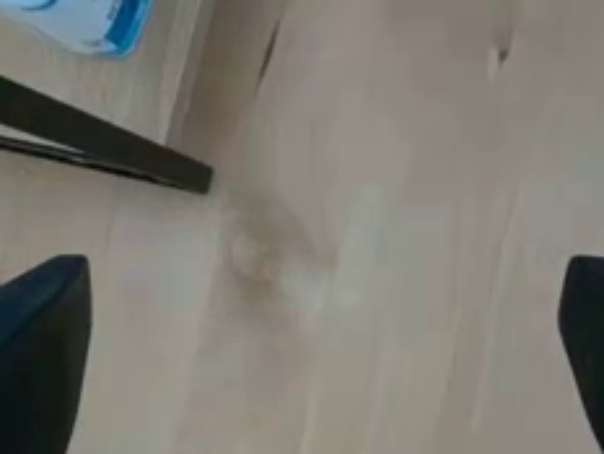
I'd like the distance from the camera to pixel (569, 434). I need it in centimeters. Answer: 28.7 centimeters
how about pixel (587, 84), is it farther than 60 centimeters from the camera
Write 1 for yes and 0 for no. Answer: 0
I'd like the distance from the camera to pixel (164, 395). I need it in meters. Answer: 0.324 meters
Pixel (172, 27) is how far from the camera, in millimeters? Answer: 289 millimeters
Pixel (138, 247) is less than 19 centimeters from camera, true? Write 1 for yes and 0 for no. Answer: 0
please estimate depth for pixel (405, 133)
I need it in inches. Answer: 12.2 inches
